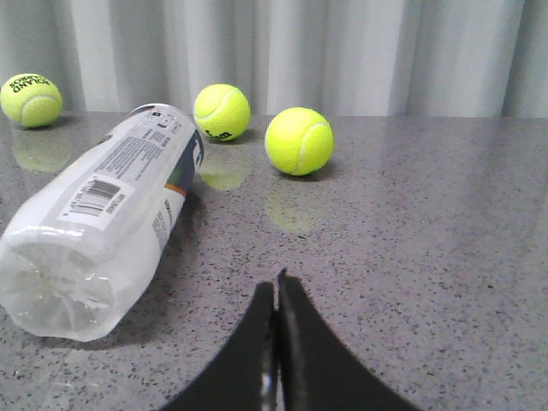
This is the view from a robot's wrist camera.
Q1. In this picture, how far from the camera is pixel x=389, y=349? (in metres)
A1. Roughly 0.212m from the viewpoint.

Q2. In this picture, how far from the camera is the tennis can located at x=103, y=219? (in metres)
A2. Roughly 0.200m from the viewpoint.

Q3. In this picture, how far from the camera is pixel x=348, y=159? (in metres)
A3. Roughly 0.463m from the viewpoint.

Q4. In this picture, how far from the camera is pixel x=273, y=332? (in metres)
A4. Roughly 0.086m from the viewpoint.

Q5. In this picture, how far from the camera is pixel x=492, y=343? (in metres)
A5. Roughly 0.217m from the viewpoint.

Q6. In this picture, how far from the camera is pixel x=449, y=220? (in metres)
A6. Roughly 0.339m from the viewpoint.

